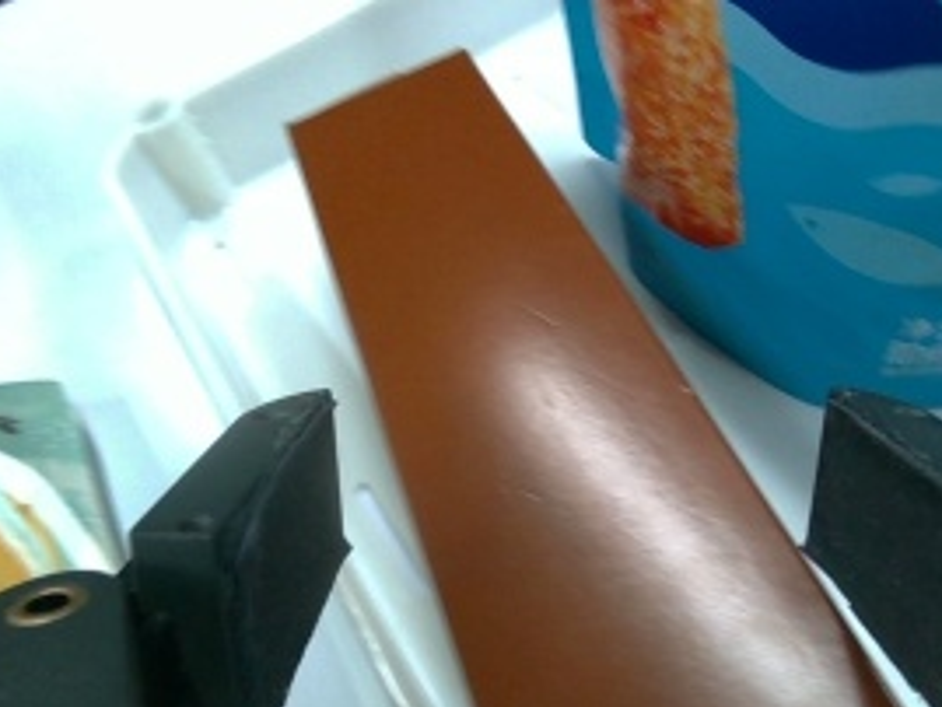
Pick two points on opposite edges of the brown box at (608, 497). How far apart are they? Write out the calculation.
Physical span ≈ 4.9 cm
Edges: (445, 604), (715, 428)
Span in the image = sqrt((715 - 445)^2 + (604 - 428)^2) = 322 px
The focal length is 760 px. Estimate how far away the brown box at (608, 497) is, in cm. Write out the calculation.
Depth = focal length * physical span / span in the image = 760 * 4.9 / 322 = 11.6 cm
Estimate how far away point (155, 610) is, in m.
0.07
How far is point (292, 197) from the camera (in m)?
0.26
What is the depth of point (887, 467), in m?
0.08
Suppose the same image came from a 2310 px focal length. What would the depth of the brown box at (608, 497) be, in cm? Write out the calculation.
Depth = focal length * physical span / span in the image = 2310 * 4.9 / 322 = 35.2 cm
